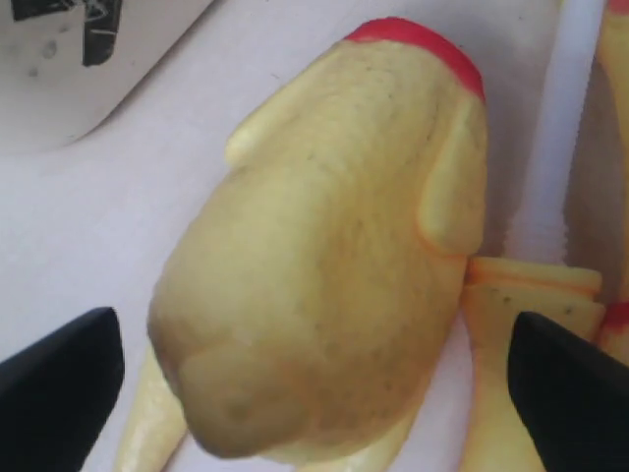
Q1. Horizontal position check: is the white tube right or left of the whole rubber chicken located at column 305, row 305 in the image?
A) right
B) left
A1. A

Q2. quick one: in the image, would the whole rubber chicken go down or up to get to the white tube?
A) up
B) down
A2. A

